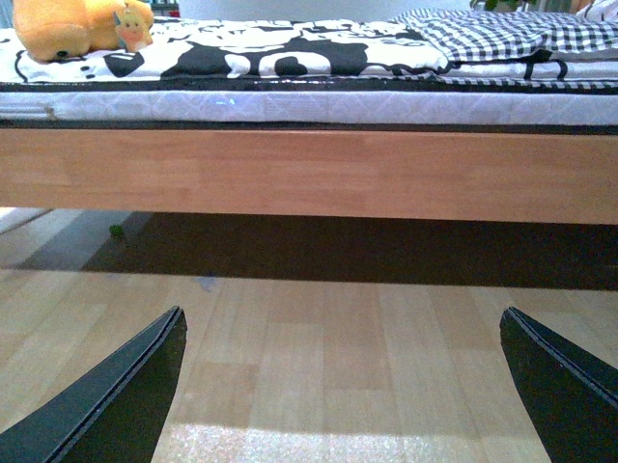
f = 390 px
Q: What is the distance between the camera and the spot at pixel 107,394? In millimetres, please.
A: Maybe 69 mm.
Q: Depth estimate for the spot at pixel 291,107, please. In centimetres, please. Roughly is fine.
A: Looks like 69 cm.
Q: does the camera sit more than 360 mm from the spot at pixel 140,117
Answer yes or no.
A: Yes
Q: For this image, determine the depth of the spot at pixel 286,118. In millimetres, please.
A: Maybe 703 mm.
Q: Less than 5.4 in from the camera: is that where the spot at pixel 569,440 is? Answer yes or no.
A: Yes
